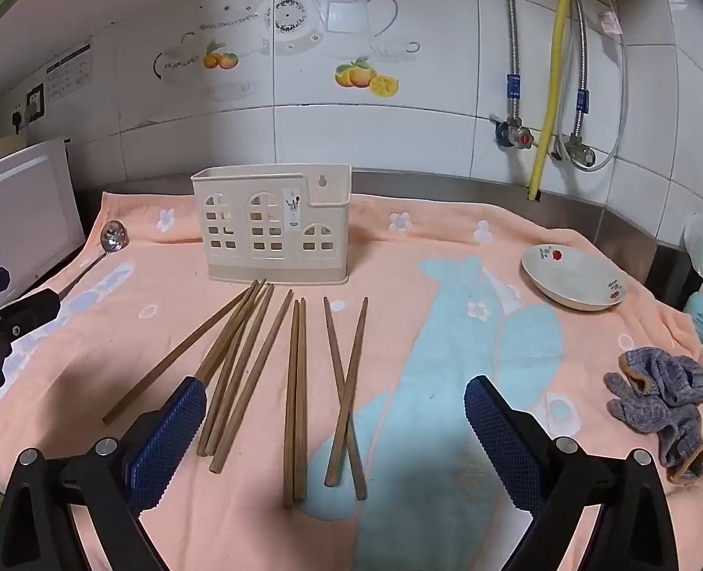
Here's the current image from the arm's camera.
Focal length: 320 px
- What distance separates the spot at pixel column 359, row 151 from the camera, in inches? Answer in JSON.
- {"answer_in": 19.3}
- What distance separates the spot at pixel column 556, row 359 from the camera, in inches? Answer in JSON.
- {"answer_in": 11.4}
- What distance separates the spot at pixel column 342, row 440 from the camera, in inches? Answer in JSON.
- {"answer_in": 8.6}
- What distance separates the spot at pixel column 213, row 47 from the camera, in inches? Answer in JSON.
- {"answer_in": 15.3}
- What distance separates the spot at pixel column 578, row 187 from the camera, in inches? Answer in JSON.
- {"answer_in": 19.1}
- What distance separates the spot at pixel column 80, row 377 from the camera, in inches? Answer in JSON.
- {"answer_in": 9.1}
